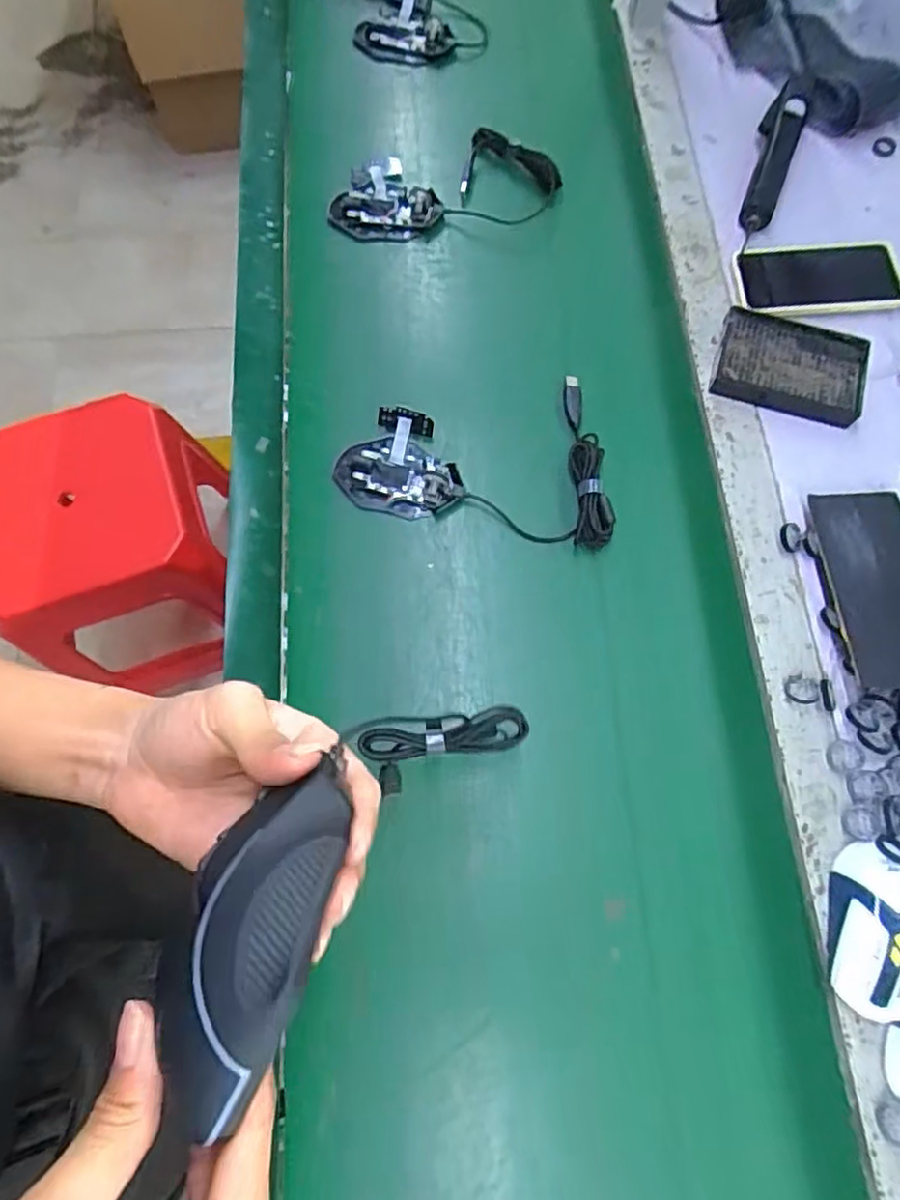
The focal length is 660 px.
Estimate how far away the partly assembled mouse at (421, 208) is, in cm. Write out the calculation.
Opposite edges: (329, 207), (561, 176)
Physical size: about 25.1 cm
Apparent size = sqrt((561 - 329)^2 + (207 - 176)^2) = 234 px
Distance = focal length * physical size / apparent size = 660 * 25.1 / 234 = 70.8 cm
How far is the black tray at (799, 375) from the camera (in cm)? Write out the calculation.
Opposite edges: (719, 349), (865, 387)
Physical size: about 14.7 cm
Apparent size = sqrt((865 - 719)^2 + (387 - 349)^2) = 151 px
Distance = focal length * physical size / apparent size = 660 * 14.7 / 151 = 64.3 cm
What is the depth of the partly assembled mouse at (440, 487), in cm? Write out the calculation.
Opposite edges: (344, 496), (604, 453)
Physical size: about 24.3 cm
Apparent size = sqrt((604 - 344)^2 + (496 - 453)^2) = 264 px
Distance = focal length * physical size / apparent size = 660 * 24.3 / 264 = 60.8 cm
